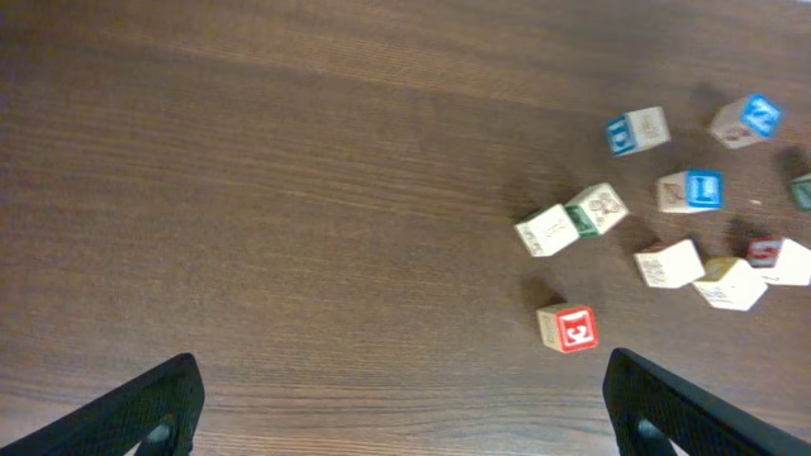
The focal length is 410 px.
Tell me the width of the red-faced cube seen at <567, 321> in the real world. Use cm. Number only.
4.1
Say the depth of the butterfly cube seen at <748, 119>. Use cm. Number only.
34.1
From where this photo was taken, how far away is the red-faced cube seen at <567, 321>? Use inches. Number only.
12.0
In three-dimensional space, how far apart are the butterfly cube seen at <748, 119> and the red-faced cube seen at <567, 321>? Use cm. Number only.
23.4
